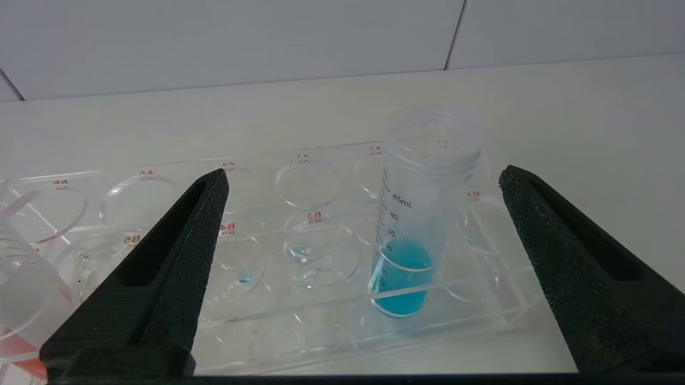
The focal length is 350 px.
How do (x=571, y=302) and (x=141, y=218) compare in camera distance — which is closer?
(x=571, y=302)

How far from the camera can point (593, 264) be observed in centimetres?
7.6

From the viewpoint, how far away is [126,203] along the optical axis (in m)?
0.246

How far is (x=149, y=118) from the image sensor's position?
302mm

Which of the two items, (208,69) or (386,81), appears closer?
(208,69)

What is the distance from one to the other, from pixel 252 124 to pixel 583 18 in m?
0.358

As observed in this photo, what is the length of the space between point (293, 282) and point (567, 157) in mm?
259

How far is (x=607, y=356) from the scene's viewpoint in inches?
2.75

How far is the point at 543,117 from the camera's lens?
33.3 centimetres

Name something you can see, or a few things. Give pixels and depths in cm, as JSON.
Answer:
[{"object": "tube rack", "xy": [267, 321], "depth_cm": 19.3}]

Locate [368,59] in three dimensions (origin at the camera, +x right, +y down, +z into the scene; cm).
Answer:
(3.0, -13.1, 34.5)

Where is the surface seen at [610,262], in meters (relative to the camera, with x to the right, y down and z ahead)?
(0.063, 0.017, 0.079)

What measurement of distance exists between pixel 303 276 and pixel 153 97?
0.764 ft

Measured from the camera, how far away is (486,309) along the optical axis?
20.9cm

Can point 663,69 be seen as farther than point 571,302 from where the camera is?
Yes

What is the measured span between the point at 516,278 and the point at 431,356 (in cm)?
8.0

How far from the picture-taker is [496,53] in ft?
1.218

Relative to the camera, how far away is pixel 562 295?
8.5cm
